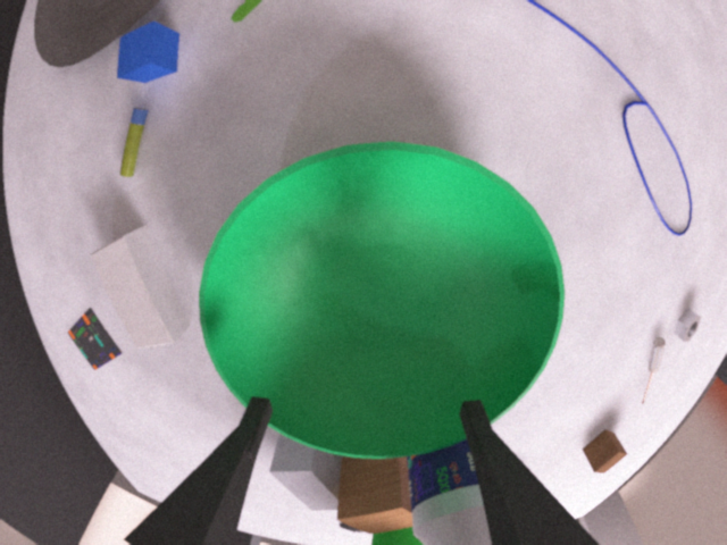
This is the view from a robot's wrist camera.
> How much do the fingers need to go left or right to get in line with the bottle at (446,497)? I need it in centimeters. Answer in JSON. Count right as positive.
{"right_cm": 4.5}
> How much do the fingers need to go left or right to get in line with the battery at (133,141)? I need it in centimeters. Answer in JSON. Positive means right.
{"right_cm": -14.2}
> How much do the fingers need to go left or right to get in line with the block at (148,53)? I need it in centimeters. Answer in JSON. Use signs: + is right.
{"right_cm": -11.4}
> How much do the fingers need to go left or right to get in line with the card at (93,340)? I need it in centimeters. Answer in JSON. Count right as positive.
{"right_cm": -27.2}
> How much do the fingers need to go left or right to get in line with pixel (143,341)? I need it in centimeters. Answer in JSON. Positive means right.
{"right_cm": -15.9}
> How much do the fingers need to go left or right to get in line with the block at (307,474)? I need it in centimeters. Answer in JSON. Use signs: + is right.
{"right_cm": -4.6}
